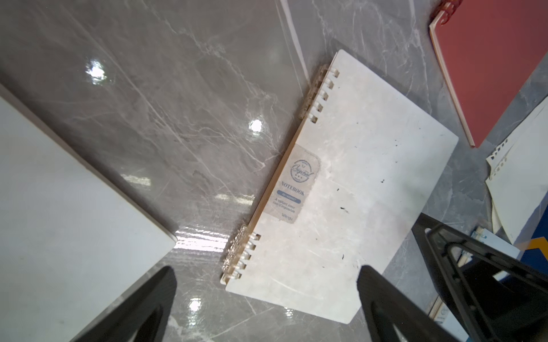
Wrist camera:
Which half of the picture would contain the red notebook seen at (489, 36), left or right, after a flip that keeps the top and bottom edges where they are?
(a) left
(b) right
a
Does moving the small frosted notebook seen at (360, 169) leftward, as the camera sees it, eat into the gap between it and the red notebook seen at (489, 36)?
(a) no
(b) yes
a
